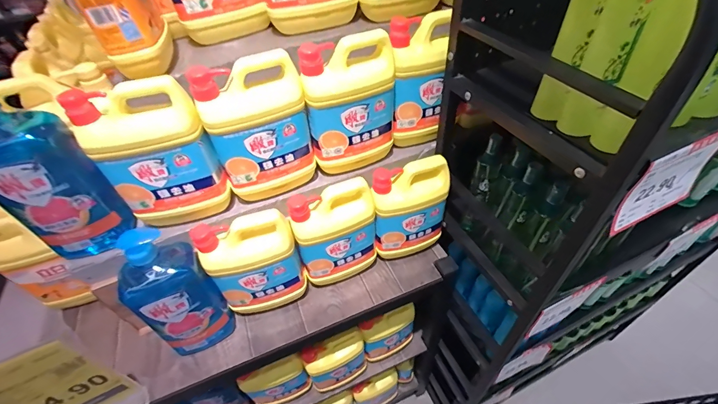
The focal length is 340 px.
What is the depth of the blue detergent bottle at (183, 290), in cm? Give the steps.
Opposite edges: (128, 230), (202, 350)
True size ≈ 22.4 cm
Apparent size = √((202 − 128)² + (350 − 230)²) = 141 px
Distance = focal length × true size / apparent size = 340 × 22.4 / 141 = 54.0 cm
